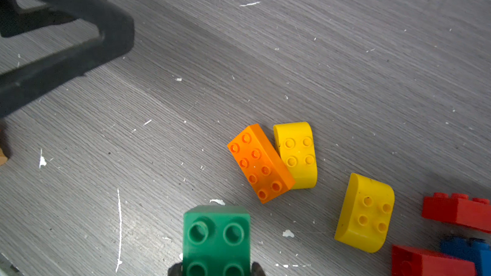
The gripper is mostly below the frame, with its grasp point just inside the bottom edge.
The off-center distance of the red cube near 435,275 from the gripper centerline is 6.6 inches to the right.
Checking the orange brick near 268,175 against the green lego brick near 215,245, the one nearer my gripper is the green lego brick.
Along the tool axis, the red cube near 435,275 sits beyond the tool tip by 1.7 inches.
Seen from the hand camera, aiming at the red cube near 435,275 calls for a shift down.
